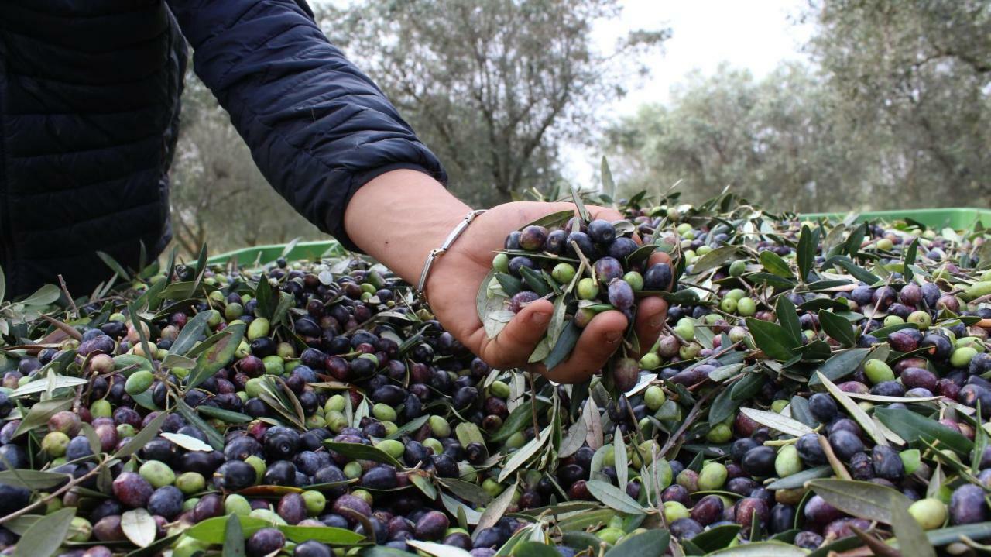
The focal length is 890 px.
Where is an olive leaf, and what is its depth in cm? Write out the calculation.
Location: (922, 428)
Edge pixels: (874, 411), (972, 447)
Span in pixels = √((972 - 874)² + (447 - 411)²) = 104 px
Actual span ≈ 5.7 cm
Depth = focal length · actual span / span in pixels = 890 · 5.7 / 104 = 48.8 cm
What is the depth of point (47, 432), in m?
0.525
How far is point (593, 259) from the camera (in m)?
0.566
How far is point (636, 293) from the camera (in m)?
0.549
